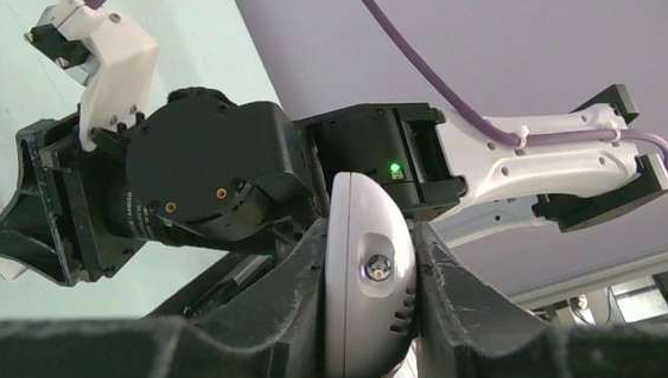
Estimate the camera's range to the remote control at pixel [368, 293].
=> ~101 millimetres.
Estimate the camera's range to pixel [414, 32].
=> ~797 millimetres.
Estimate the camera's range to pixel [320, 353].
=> ~104 millimetres.
